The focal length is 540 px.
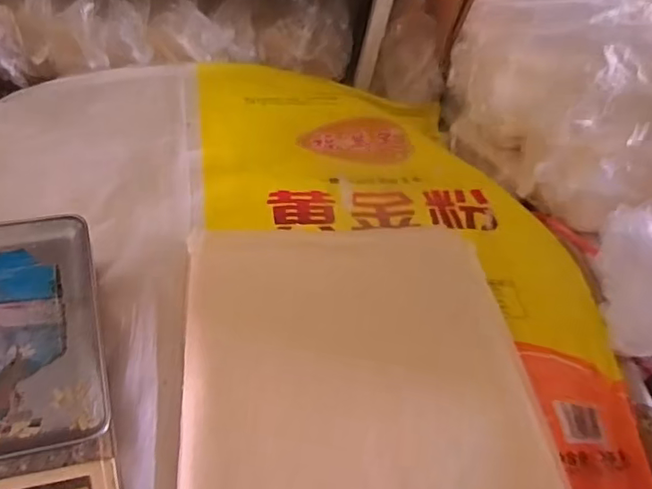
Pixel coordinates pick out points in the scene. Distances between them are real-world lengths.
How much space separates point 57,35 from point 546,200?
77.4 cm

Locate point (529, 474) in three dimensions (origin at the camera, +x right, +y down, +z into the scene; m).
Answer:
(0.167, 0.199, 0.511)

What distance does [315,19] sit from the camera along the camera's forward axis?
0.918m

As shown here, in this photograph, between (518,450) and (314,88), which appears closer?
(518,450)

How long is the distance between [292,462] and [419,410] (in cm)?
12.7

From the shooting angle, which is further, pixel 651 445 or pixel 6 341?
pixel 651 445

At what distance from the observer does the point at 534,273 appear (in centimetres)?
67.8

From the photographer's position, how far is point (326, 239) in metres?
0.659

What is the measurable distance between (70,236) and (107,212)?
126mm

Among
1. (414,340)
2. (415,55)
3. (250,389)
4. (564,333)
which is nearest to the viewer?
(250,389)

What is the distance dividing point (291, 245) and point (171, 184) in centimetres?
17.2

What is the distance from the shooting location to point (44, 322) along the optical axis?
0.430 metres

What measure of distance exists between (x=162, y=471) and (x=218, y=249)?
250mm

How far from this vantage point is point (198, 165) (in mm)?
696

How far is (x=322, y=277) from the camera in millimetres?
611

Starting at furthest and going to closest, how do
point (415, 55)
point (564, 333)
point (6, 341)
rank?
point (415, 55), point (564, 333), point (6, 341)

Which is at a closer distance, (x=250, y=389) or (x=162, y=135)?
(x=250, y=389)

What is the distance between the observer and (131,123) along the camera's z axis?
0.739m

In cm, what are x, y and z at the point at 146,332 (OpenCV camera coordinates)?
(-18.4, 9.0, 52.4)

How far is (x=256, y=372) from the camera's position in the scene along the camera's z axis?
1.718 ft

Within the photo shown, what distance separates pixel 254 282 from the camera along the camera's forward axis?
58.9cm

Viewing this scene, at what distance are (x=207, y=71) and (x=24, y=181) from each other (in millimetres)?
336

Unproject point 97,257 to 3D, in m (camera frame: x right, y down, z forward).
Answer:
(-0.250, 0.015, 0.556)
